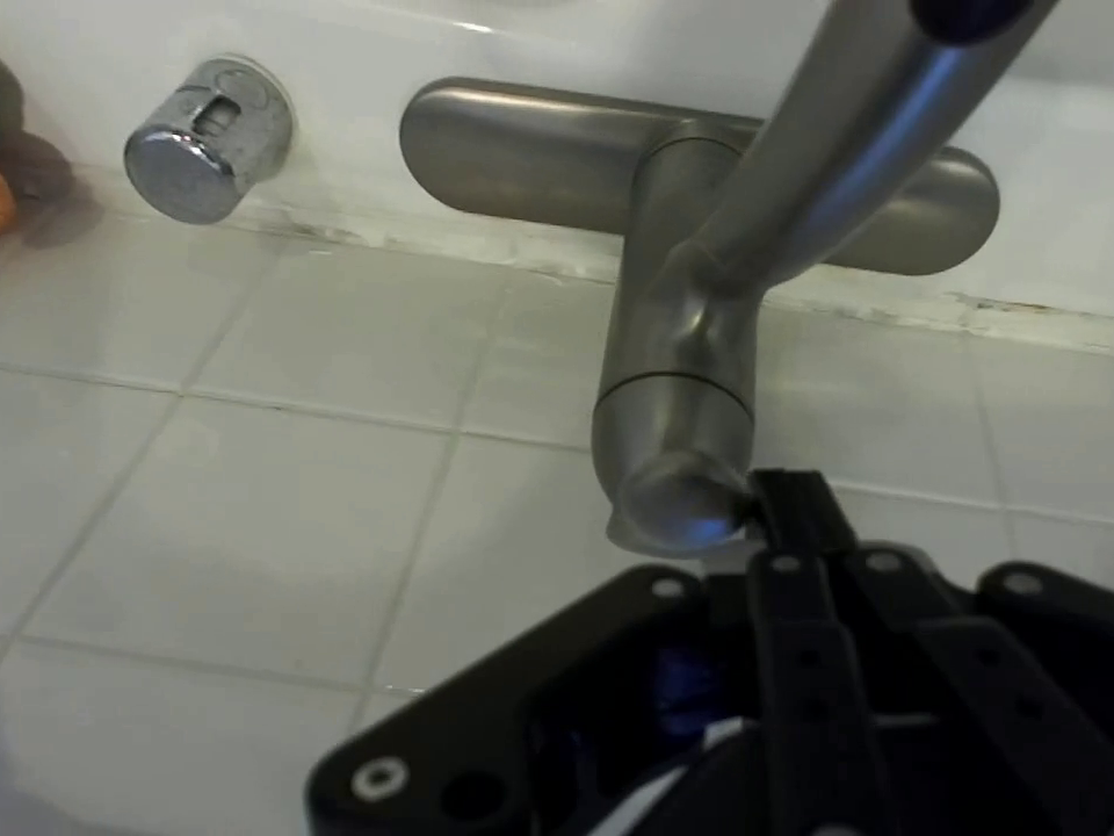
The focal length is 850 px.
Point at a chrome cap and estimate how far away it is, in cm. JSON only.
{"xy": [210, 139], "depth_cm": 32.8}
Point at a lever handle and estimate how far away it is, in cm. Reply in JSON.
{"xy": [685, 506], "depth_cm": 23.7}
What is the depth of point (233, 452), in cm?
32.7
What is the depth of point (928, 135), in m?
0.16
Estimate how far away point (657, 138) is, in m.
0.36
